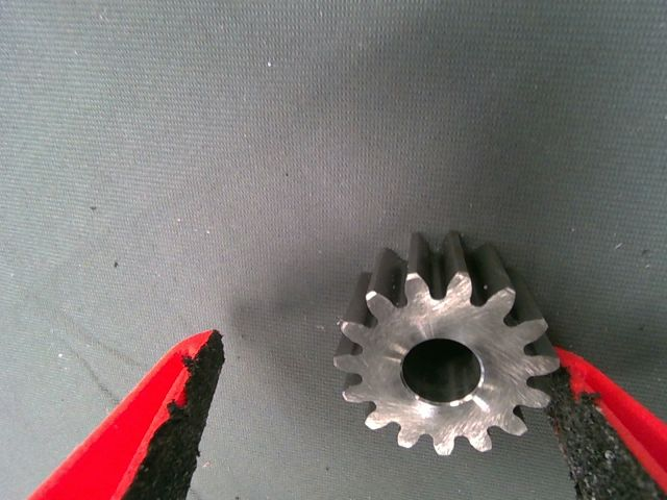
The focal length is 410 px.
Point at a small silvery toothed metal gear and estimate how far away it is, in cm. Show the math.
Pixel: (443, 335)
Edges: (387, 249), (490, 448)
Apparent size = sqrt((490 - 387)^2 + (448 - 249)^2) = 224 px
True size: about 4.5 cm
Depth = focal length * true size / apparent size = 410 * 4.5 / 224 = 8.2 cm
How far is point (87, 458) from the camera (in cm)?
6.0
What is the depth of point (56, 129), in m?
0.099
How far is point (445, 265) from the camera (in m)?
0.081
